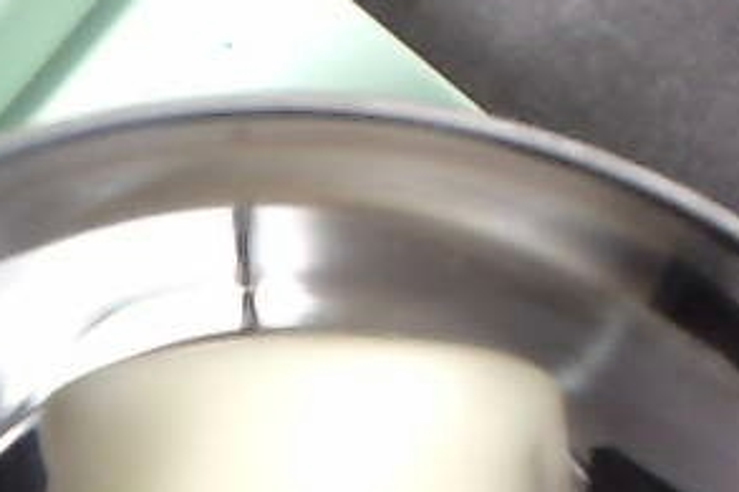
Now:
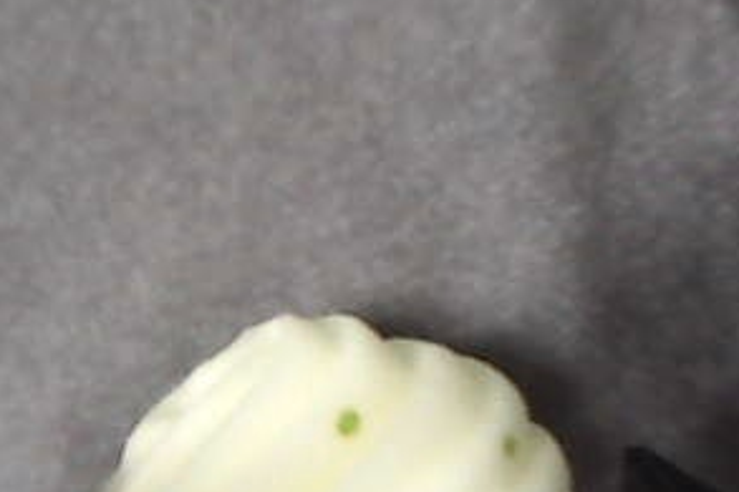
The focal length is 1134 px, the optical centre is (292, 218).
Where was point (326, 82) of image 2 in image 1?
out of view
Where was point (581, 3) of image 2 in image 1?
out of view
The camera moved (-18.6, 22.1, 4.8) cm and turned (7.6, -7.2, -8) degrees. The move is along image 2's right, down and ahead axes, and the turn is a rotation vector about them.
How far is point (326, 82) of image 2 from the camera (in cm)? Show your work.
In image 1: out of view, so can't triangulate
Depth ~ 16.3 cm
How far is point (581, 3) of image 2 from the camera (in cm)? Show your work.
In image 1: out of view, so can't triangulate
Depth ~ 16.3 cm
